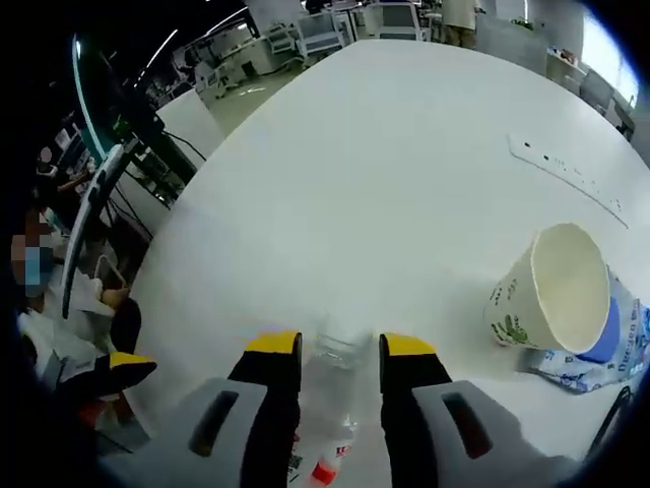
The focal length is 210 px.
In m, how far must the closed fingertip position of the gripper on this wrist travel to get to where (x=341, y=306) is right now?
0.029

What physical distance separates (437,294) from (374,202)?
0.097 m

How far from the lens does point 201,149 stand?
1.405m

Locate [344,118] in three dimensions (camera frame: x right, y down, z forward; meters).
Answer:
(0.012, -0.166, 0.268)

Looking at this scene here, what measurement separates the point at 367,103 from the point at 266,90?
118.39 inches

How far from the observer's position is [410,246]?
6.46 inches

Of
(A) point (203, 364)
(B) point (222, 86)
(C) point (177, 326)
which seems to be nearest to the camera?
(A) point (203, 364)

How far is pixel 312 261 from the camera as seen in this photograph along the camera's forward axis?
17.8 cm

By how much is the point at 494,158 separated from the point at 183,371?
0.417 m

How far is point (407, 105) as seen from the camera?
0.257 meters

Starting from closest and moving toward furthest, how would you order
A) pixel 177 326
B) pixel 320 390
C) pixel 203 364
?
pixel 320 390 < pixel 203 364 < pixel 177 326

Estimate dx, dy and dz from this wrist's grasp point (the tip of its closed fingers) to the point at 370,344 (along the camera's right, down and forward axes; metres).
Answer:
(0.013, 0.020, 0.010)

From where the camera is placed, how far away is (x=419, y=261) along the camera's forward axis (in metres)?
0.156

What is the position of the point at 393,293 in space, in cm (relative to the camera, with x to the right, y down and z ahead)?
(4.2, 4.1, 15.1)

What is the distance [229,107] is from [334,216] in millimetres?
3430

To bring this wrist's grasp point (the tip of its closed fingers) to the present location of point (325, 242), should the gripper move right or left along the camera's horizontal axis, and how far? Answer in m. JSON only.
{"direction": "left", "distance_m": 0.020}

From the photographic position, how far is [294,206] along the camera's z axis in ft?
0.691

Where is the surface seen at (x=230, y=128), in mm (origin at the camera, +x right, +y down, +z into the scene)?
(-1240, -1269, 2052)

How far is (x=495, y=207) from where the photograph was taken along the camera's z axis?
159 mm

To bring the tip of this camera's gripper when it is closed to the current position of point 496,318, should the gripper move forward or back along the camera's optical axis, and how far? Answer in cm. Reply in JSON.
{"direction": "back", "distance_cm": 2.8}

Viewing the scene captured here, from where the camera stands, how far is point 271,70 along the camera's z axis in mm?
2804

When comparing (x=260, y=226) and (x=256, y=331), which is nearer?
(x=256, y=331)

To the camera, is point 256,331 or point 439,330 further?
point 256,331

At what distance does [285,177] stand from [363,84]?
24.7 cm

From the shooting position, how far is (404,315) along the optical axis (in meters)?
0.141

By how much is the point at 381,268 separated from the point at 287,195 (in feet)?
0.407

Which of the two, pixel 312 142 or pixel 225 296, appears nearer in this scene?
pixel 225 296
